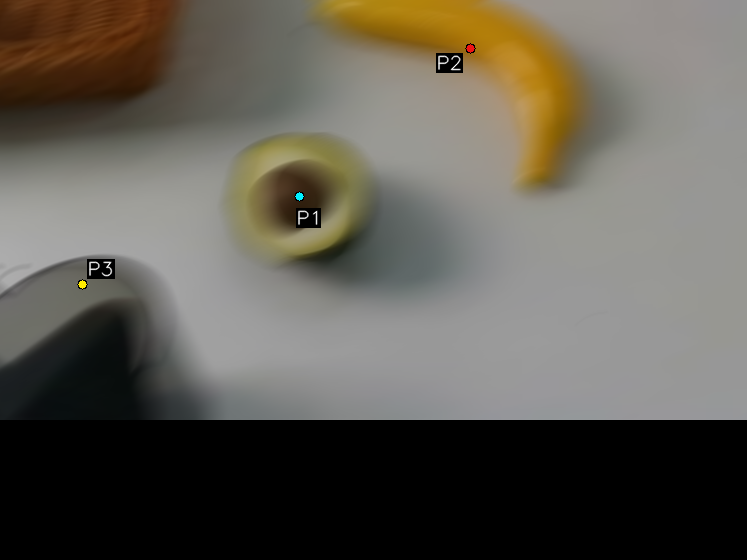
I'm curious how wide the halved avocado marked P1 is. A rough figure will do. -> 0.06 meters.
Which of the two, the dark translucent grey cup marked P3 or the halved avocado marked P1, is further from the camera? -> The halved avocado.
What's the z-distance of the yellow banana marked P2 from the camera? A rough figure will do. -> 0.50 meters.
